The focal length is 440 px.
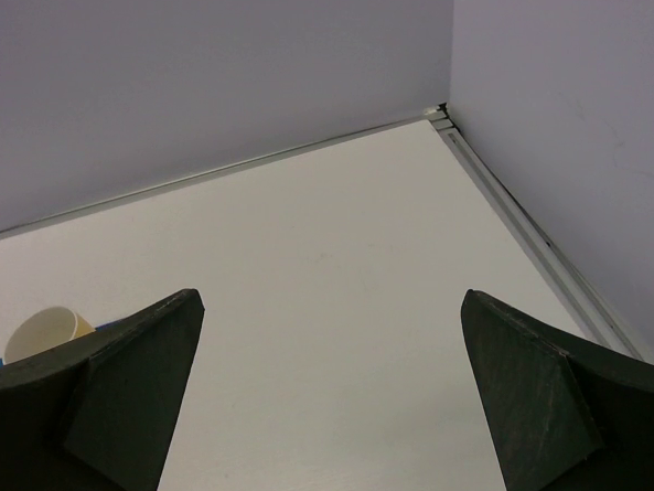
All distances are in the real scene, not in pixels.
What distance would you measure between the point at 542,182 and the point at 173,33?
1.788 feet

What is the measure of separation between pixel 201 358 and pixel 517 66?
53.7 centimetres

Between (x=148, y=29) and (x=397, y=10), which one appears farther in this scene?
(x=397, y=10)

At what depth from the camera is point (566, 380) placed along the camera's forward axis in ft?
0.265

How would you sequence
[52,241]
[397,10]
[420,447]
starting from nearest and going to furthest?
[420,447], [397,10], [52,241]

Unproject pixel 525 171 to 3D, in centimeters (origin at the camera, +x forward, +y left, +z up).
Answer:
(60.3, -27.8, 10.4)

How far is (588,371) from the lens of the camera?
0.076 meters

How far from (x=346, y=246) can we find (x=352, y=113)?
11.34 inches

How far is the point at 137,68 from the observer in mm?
623

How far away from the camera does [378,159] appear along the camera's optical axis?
27.60 inches

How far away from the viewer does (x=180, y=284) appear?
1.961ft

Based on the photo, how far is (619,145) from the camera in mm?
425

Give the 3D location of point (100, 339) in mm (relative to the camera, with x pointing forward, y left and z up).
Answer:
(99, 51, -21)

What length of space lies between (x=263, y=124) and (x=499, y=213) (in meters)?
0.408

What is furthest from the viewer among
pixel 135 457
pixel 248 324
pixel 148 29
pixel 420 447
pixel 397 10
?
pixel 397 10

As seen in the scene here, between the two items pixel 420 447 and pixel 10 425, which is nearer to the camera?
pixel 10 425

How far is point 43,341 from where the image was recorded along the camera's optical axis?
482 mm

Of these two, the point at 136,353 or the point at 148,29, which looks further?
the point at 148,29

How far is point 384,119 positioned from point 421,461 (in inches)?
22.58

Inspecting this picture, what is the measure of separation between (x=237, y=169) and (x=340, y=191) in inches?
8.23

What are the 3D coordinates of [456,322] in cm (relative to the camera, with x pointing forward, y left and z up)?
(49.6, -14.7, -8.8)

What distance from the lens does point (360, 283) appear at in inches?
21.82

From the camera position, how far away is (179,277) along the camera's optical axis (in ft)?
2.000
